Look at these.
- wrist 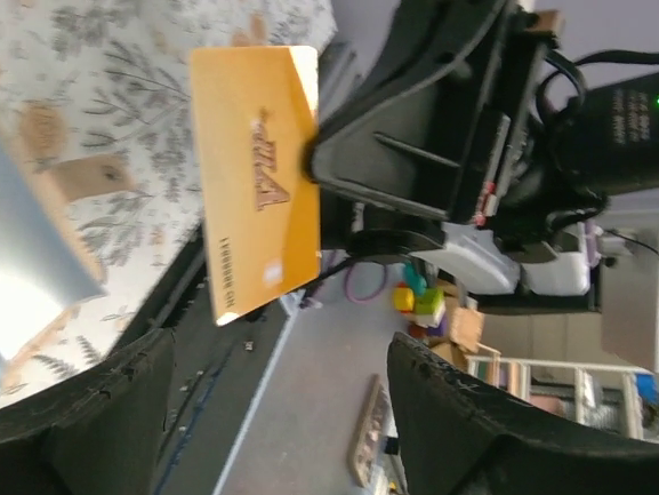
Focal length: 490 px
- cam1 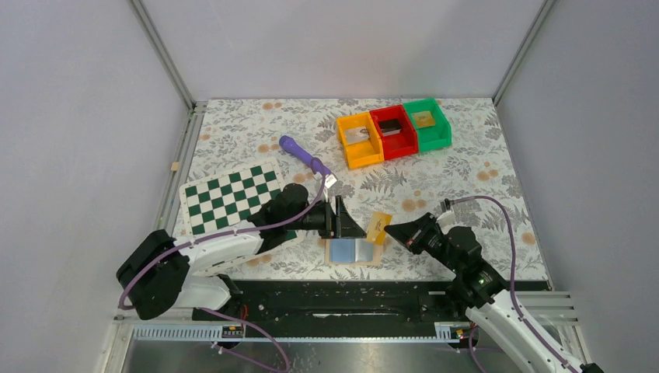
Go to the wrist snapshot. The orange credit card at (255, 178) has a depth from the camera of 16 centimeters.
